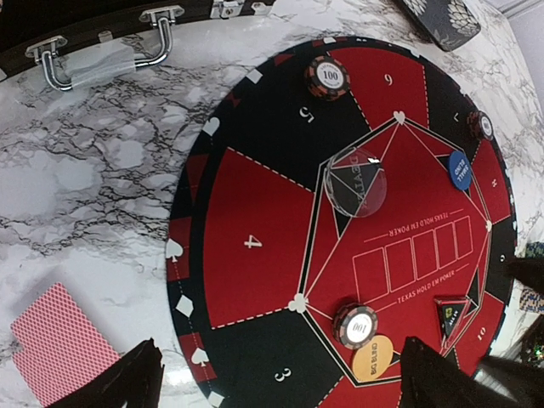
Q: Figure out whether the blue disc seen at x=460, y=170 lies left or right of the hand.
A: Going by the photo, right.
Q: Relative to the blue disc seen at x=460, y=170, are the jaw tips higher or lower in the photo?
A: The jaw tips are lower in the photo.
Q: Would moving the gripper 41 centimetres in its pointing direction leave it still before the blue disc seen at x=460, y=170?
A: no
